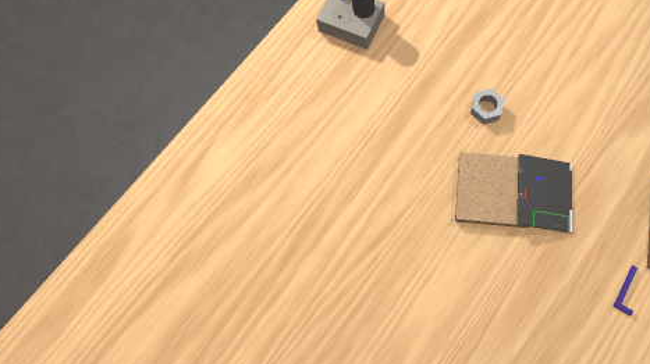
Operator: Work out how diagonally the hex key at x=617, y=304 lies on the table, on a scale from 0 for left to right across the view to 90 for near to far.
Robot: Around 58°
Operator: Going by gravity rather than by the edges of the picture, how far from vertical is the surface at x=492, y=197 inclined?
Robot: Around 90°
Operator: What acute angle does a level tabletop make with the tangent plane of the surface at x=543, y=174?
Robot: Around 15°
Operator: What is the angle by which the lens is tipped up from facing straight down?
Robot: Around 17°
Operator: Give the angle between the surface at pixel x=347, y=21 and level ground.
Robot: Around 3°
